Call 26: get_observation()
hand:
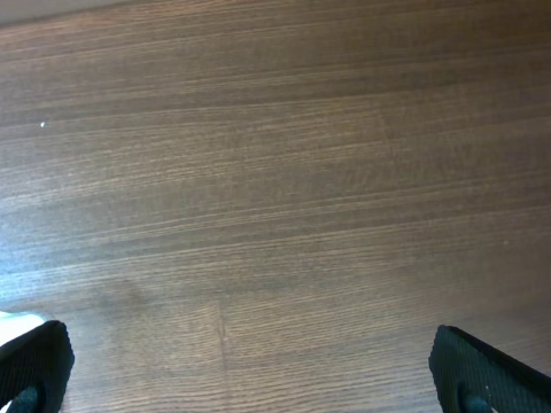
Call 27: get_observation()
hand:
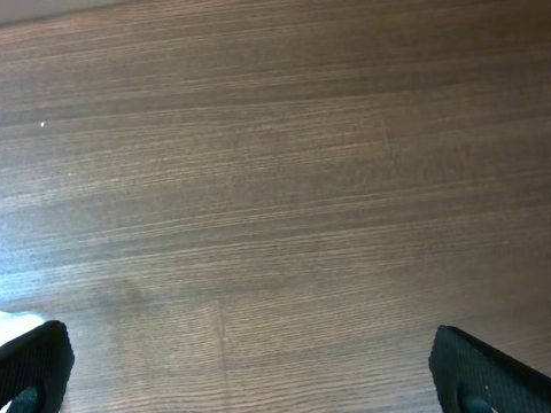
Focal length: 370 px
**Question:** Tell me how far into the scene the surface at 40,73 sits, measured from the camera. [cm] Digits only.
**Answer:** 32.5

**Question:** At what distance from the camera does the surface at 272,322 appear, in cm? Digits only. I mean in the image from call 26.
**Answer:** 30.1

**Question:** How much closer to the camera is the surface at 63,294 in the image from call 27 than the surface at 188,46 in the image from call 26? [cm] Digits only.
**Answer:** 4.7

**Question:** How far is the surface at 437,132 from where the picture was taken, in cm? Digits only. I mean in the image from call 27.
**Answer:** 34.1

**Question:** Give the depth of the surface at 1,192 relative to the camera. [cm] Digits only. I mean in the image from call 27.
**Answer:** 30.4

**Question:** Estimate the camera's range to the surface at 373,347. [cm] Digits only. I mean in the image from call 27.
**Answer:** 30.4

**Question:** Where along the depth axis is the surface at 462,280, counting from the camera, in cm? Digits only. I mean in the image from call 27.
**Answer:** 31.8

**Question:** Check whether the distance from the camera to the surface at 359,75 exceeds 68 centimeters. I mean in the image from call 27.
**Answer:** No

